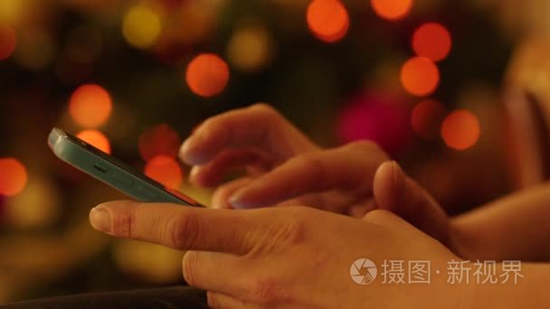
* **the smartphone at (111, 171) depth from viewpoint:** 47.3cm
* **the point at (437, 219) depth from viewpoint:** 55.4cm
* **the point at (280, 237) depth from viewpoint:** 44.9cm
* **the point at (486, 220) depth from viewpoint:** 65.9cm
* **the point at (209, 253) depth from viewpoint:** 45.8cm
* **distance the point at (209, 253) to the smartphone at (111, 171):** 6.3cm
